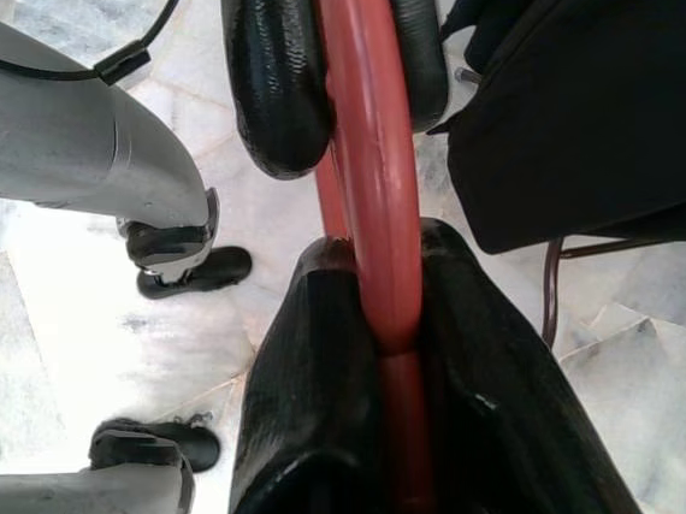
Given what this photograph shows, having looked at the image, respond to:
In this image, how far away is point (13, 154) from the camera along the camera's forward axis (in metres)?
0.247

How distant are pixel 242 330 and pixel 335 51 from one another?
73.0 centimetres

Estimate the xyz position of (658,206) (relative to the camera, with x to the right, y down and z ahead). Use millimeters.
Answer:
(171, -28, 268)

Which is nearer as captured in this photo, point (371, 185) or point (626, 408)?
point (371, 185)

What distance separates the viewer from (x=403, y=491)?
0.065m

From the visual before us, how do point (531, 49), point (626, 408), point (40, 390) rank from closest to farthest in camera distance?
point (531, 49) → point (40, 390) → point (626, 408)

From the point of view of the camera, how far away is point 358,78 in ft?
0.198

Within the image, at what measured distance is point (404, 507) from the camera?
0.065m

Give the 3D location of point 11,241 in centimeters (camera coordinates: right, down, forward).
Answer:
(-52.4, -2.5, 74.9)

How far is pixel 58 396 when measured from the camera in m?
0.707

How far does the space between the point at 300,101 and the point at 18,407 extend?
0.819 m

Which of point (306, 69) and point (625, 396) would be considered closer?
point (306, 69)

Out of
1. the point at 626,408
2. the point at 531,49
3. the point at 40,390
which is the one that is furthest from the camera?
the point at 626,408

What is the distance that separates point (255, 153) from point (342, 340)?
32mm

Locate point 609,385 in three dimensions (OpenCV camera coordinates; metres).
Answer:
(0.460, 0.222, 0.863)

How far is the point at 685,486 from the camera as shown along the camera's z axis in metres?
0.851

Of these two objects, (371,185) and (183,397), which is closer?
(371,185)

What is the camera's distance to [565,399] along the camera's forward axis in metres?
0.060

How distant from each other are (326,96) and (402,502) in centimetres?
5.7

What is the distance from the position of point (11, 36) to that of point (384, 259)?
281mm

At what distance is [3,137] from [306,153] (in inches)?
9.36

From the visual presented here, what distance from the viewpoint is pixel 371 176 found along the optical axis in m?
0.062

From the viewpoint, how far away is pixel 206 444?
27.40 inches
